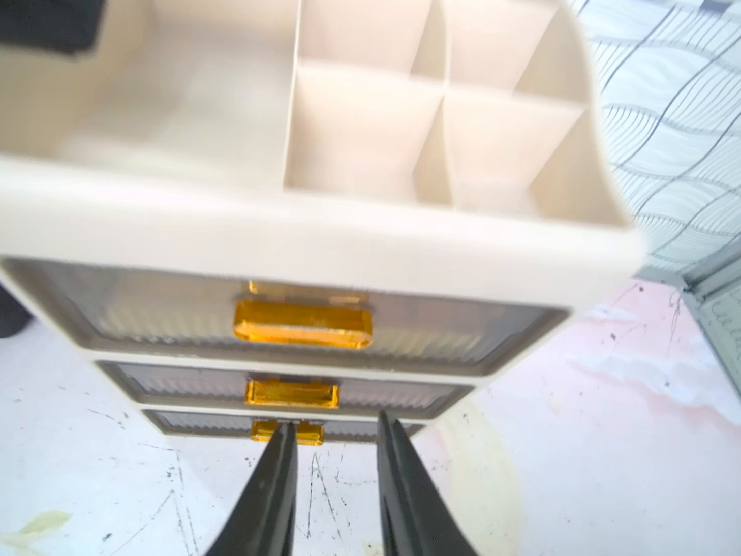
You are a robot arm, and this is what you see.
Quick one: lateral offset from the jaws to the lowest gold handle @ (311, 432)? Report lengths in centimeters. left by 1.5 cm
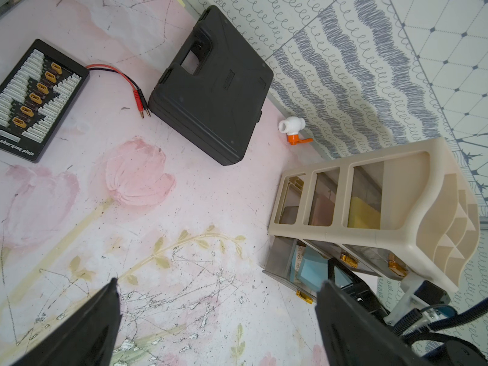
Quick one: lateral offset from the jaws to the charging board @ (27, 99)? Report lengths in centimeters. left by 24.6 cm
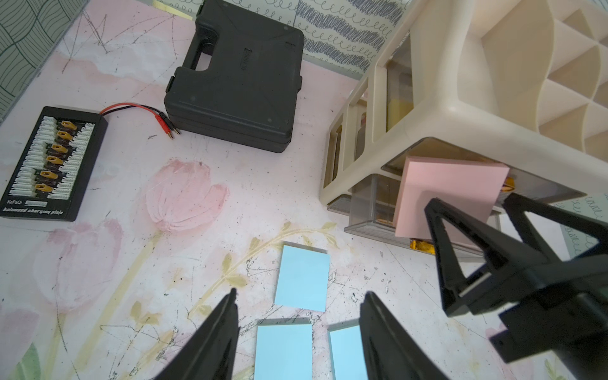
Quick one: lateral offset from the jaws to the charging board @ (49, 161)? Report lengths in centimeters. left by 32.0 cm
